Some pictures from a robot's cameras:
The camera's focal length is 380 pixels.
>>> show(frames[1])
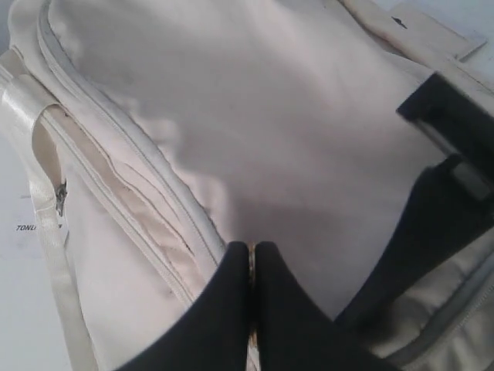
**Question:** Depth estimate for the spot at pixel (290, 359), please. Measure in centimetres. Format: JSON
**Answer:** {"answer_cm": 6.1}

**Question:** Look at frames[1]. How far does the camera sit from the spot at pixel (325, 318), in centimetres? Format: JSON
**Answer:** {"answer_cm": 7.6}

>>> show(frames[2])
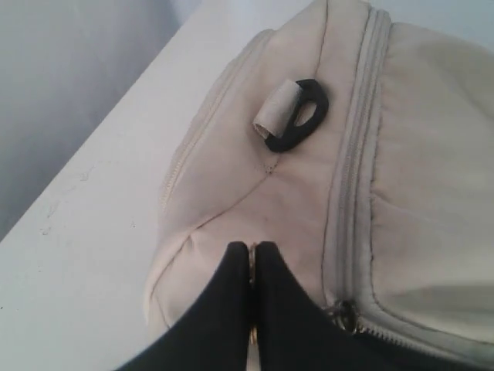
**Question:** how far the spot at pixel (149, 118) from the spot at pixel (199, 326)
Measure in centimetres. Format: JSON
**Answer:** {"answer_cm": 44.2}

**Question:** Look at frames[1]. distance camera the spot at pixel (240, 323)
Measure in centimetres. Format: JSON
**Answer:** {"answer_cm": 7.9}

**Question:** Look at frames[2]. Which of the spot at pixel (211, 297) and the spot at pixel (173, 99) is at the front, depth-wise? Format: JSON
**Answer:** {"answer": "spot at pixel (211, 297)"}

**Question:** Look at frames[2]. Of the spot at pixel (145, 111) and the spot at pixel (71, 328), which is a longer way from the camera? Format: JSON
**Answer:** {"answer": "spot at pixel (145, 111)"}

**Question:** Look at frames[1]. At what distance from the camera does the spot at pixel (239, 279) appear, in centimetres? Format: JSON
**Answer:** {"answer_cm": 9.2}

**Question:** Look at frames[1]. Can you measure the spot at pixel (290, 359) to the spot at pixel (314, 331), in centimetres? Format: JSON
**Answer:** {"answer_cm": 1.1}

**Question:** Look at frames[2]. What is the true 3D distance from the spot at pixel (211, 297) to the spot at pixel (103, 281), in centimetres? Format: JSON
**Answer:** {"answer_cm": 29.0}

